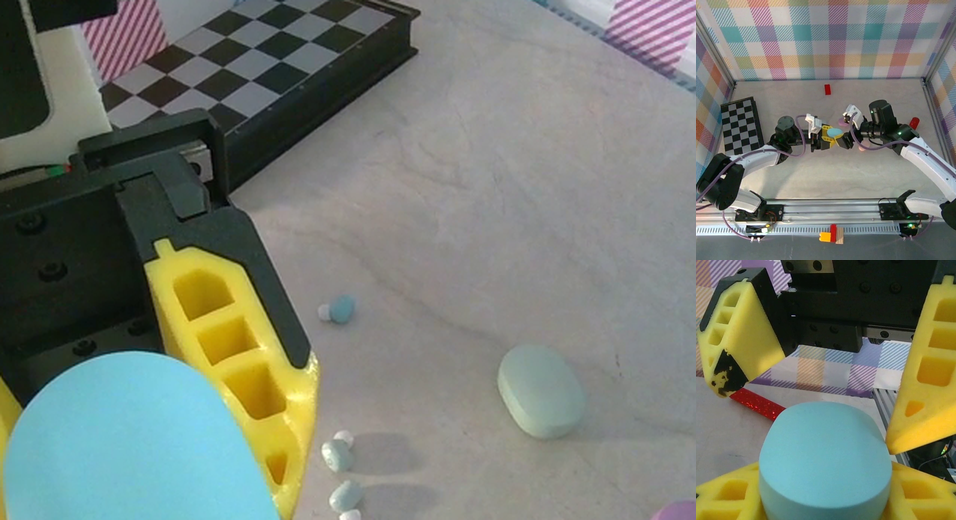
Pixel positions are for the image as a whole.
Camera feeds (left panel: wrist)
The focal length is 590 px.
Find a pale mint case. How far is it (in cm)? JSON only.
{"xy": [540, 390], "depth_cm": 35.2}
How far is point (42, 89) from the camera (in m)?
0.099
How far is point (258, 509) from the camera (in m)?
0.094
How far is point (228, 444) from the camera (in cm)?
9.9
